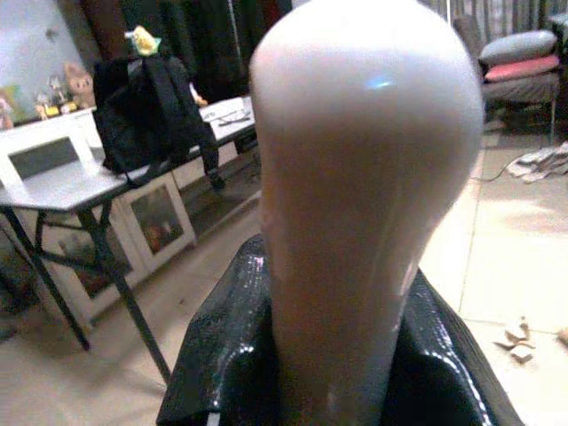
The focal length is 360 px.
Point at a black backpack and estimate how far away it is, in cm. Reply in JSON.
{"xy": [148, 122], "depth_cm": 89.0}
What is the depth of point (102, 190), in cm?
82.1
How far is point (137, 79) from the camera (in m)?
0.841
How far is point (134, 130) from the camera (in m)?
0.904
